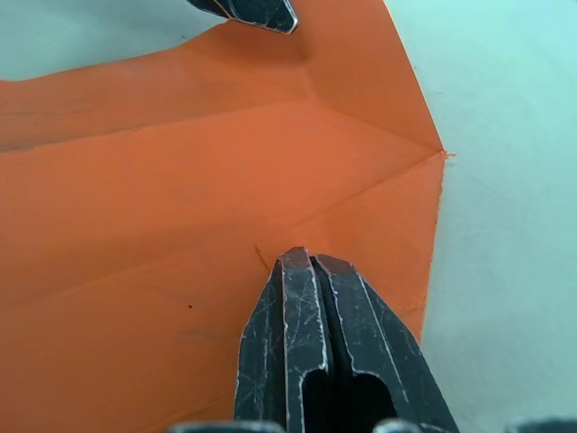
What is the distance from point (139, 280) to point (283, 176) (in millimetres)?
51

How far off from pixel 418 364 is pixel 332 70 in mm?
115

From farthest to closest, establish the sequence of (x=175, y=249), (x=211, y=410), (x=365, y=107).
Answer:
(x=365, y=107) → (x=175, y=249) → (x=211, y=410)

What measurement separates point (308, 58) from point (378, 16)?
0.126 feet

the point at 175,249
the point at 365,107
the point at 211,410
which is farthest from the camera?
the point at 365,107

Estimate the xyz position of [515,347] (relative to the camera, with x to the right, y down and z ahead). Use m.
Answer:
(0.062, 0.036, 0.105)

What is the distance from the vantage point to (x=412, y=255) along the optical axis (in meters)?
0.111

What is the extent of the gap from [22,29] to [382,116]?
0.133 meters

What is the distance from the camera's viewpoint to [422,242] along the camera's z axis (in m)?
0.114

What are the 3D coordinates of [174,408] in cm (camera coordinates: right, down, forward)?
(-2.3, 3.9, 7.8)

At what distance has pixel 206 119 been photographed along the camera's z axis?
0.124 metres

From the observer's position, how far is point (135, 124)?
117 mm

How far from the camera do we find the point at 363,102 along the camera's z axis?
13.9 centimetres

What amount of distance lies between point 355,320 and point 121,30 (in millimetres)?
142

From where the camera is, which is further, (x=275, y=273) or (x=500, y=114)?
(x=500, y=114)

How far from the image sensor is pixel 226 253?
4.00 inches

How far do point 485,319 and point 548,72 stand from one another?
0.461ft

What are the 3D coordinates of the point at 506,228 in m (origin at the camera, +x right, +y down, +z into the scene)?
(0.073, 0.004, 0.128)

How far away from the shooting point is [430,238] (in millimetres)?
116

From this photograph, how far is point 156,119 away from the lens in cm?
11.9

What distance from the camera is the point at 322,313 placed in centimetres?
6.8

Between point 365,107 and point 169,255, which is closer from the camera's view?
point 169,255

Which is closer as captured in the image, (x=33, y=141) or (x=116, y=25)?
(x=33, y=141)
